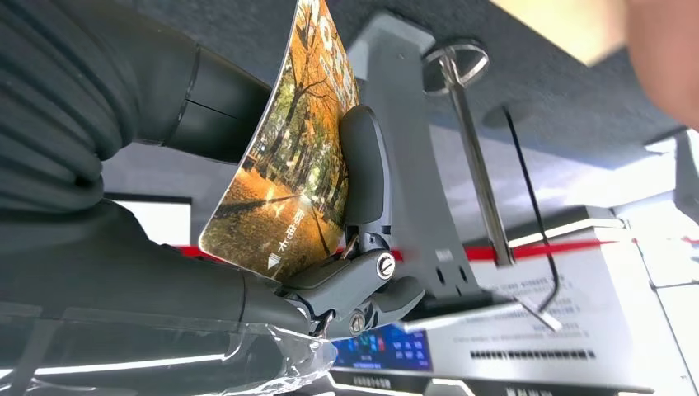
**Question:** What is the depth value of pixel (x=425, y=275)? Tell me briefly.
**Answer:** The image puts pixel (x=425, y=275) at a depth of 111cm.

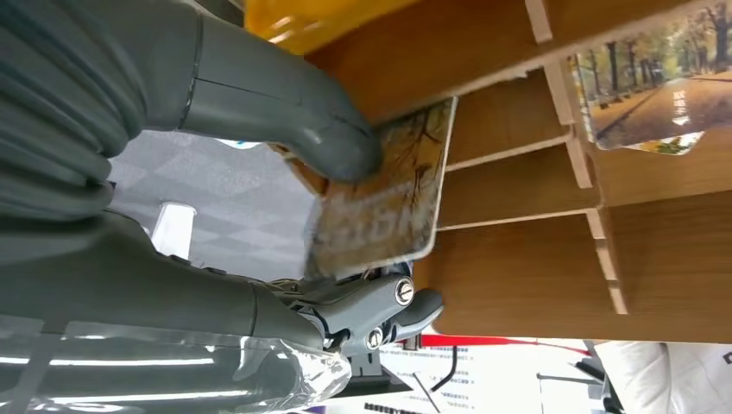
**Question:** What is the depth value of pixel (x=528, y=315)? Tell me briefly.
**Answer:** The image puts pixel (x=528, y=315) at a depth of 20cm.

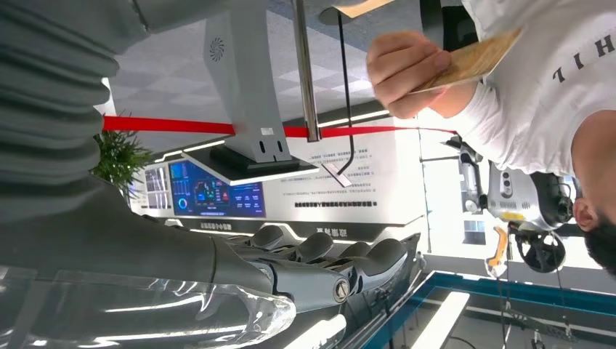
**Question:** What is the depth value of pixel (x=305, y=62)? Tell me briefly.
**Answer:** The image puts pixel (x=305, y=62) at a depth of 167cm.

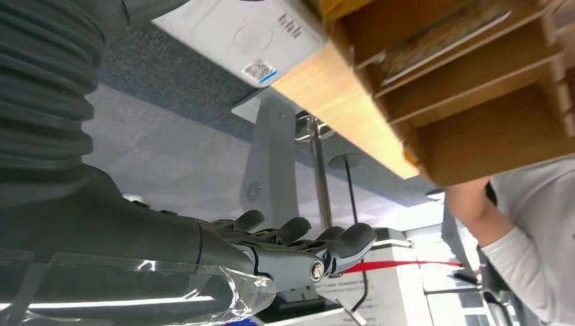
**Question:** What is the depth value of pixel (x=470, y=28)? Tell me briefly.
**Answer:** The image puts pixel (x=470, y=28) at a depth of 14cm.

